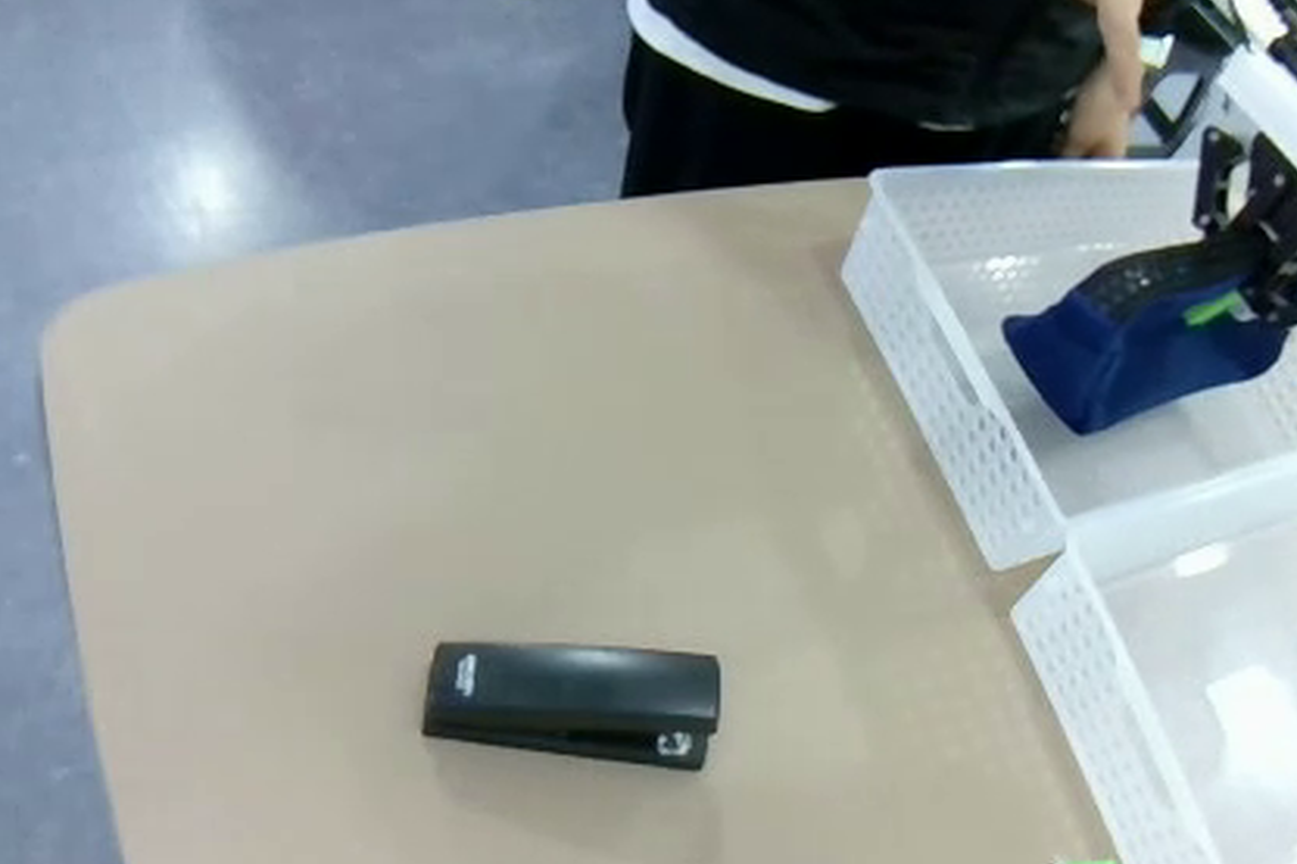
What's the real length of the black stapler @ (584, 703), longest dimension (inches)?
About 4.4 in, I think.
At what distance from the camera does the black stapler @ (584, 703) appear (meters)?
It's about 0.427 m away.
